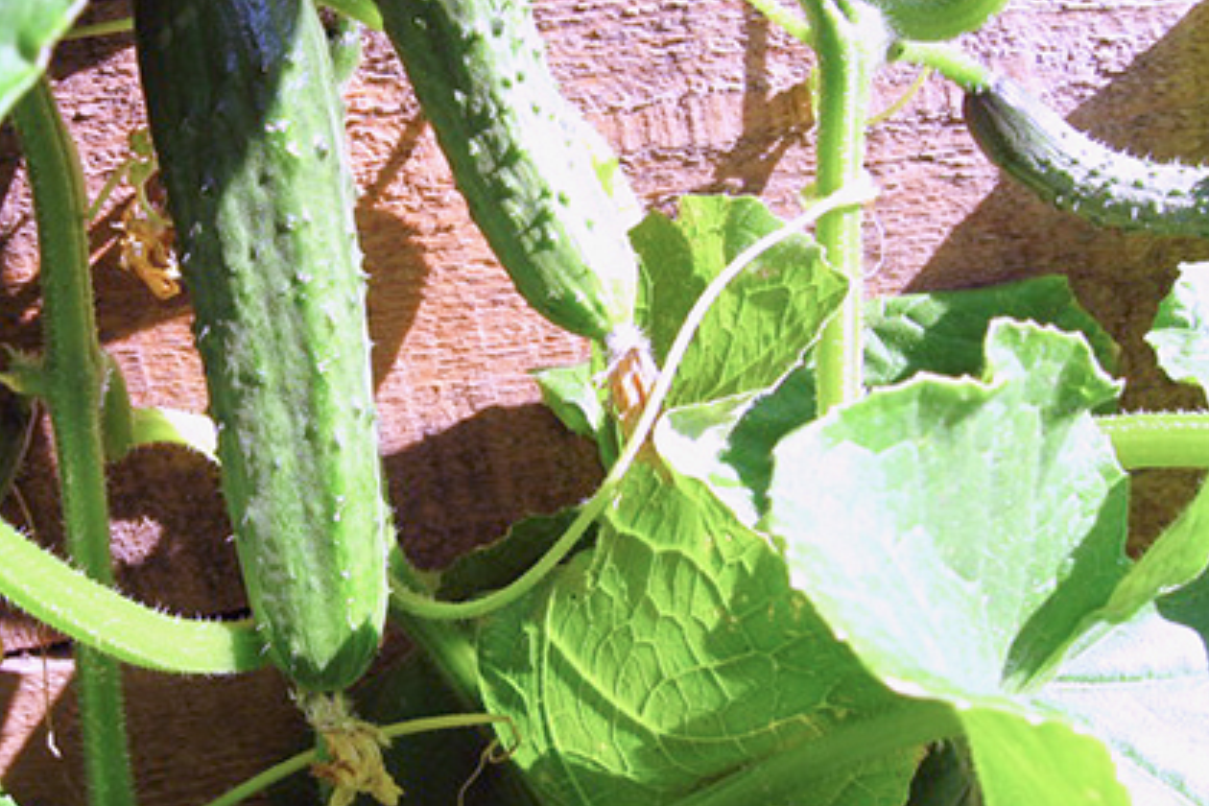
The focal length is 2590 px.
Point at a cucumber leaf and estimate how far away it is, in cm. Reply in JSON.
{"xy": [908, 355], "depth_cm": 47.0}
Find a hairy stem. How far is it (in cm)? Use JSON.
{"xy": [76, 438], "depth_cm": 43.6}
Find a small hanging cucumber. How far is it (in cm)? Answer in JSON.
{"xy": [269, 266], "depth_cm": 38.7}
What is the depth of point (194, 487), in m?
0.475
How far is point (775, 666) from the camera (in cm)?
39.7
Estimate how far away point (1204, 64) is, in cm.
47.7
